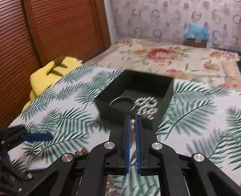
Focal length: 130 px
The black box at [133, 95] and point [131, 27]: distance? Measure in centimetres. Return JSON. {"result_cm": 208.6}
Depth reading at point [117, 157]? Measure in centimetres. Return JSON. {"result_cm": 7.8}
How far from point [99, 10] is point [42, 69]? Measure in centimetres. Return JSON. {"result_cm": 97.1}
